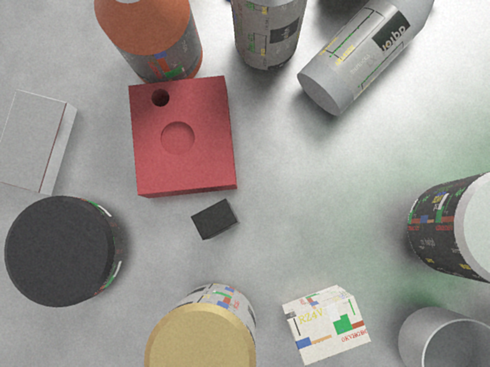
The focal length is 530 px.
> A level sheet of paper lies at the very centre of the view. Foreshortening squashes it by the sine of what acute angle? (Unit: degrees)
85 deg
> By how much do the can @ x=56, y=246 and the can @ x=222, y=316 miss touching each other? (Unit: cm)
6 cm
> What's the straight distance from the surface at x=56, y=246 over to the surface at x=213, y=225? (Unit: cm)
13 cm
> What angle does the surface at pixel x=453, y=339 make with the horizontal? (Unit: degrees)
0 deg
